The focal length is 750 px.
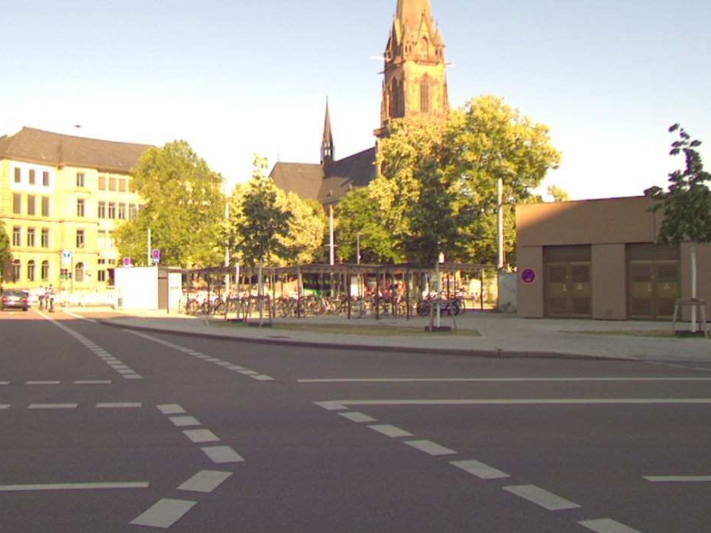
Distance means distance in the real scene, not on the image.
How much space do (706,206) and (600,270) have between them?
9.10 meters

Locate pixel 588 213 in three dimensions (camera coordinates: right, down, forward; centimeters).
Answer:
(878, -200, 3060)

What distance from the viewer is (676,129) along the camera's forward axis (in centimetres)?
2237

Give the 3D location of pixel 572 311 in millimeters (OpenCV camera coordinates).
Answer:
(8361, 1706, 31152)

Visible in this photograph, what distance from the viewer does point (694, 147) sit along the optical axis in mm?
22043

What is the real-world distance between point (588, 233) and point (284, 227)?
39.4ft

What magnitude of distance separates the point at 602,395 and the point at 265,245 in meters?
18.4

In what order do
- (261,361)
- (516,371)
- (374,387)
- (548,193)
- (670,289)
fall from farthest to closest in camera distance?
(548,193) > (670,289) > (261,361) > (516,371) > (374,387)

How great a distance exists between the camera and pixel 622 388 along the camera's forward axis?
34.7 feet

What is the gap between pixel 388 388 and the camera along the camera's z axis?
1024 centimetres

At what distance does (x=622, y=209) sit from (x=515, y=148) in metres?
46.2

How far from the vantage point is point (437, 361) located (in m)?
15.2

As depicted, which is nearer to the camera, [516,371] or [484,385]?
[484,385]

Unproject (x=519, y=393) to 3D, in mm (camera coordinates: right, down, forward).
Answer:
(2012, 1550, 9892)

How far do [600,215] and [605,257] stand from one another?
1.56 metres

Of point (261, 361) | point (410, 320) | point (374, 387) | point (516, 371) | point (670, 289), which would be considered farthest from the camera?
point (410, 320)

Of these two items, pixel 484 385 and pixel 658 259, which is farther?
pixel 658 259

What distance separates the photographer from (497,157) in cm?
7961

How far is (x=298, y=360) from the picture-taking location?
14425 millimetres

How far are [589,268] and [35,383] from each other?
81.7 ft

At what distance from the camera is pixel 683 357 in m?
16.2

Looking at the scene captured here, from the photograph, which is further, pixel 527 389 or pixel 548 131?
pixel 548 131

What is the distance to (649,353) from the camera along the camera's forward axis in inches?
666
